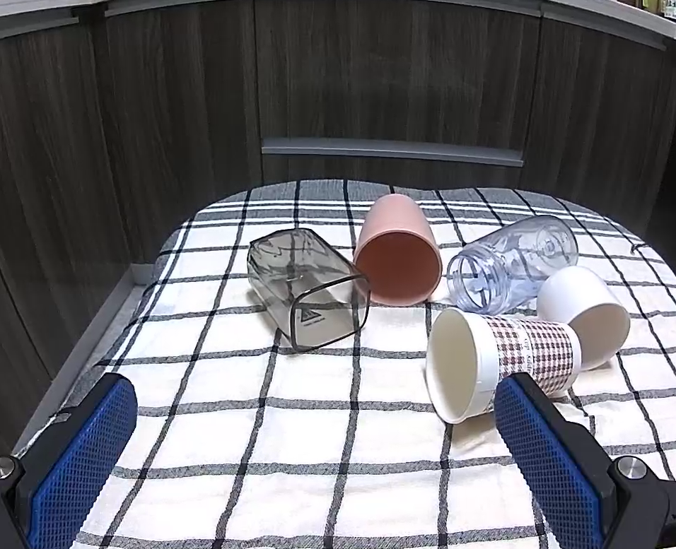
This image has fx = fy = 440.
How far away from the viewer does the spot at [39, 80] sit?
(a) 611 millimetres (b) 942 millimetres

a

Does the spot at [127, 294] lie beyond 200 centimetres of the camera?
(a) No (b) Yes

a

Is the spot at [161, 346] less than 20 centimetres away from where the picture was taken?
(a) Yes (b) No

b

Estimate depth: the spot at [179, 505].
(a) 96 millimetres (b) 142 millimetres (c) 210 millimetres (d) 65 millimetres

c

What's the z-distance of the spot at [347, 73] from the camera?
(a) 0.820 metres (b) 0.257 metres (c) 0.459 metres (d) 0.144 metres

a

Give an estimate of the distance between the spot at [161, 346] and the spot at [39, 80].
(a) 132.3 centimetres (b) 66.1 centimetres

b

